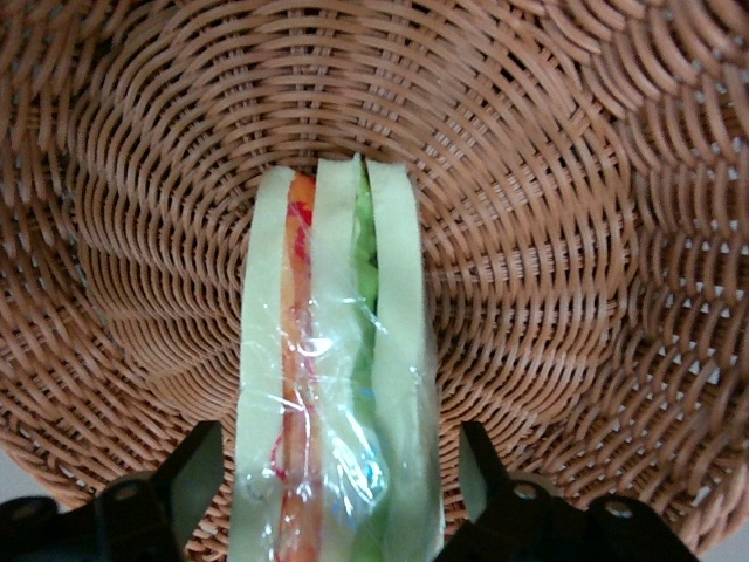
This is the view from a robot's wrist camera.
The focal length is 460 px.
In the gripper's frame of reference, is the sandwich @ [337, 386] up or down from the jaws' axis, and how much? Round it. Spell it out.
Four centimetres up.

